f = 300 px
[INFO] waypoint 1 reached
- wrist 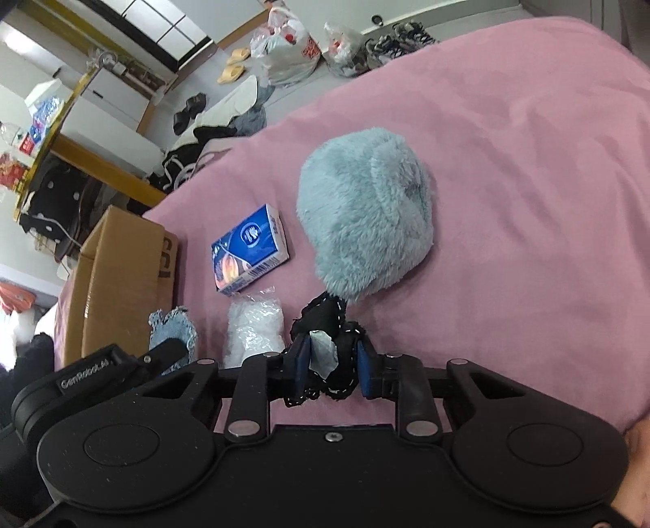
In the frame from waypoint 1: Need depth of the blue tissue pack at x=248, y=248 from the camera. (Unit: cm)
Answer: 24 centimeters
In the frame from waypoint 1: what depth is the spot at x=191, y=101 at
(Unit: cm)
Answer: 145 centimeters
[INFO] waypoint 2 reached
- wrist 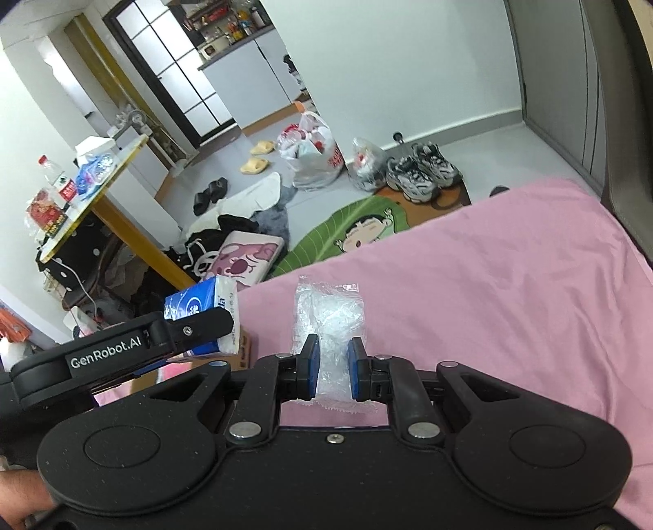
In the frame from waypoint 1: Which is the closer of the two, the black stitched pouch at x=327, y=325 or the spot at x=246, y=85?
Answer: the black stitched pouch at x=327, y=325
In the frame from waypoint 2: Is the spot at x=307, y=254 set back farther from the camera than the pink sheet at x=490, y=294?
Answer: yes
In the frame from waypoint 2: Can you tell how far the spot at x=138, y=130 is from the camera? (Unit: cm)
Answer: 216 centimeters
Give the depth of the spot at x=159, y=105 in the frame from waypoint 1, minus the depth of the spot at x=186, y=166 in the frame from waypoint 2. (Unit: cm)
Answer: -52 centimeters
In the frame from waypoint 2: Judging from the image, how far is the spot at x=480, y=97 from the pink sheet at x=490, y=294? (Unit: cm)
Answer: 118 centimeters
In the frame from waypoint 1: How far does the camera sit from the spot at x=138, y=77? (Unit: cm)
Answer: 195 centimeters
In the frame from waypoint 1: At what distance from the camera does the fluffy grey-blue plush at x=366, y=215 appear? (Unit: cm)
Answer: 14 centimeters
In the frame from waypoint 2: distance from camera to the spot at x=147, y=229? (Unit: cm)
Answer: 146 centimeters
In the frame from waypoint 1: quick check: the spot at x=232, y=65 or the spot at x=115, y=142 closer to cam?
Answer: the spot at x=115, y=142
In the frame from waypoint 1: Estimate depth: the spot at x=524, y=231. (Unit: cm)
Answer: 15 centimeters
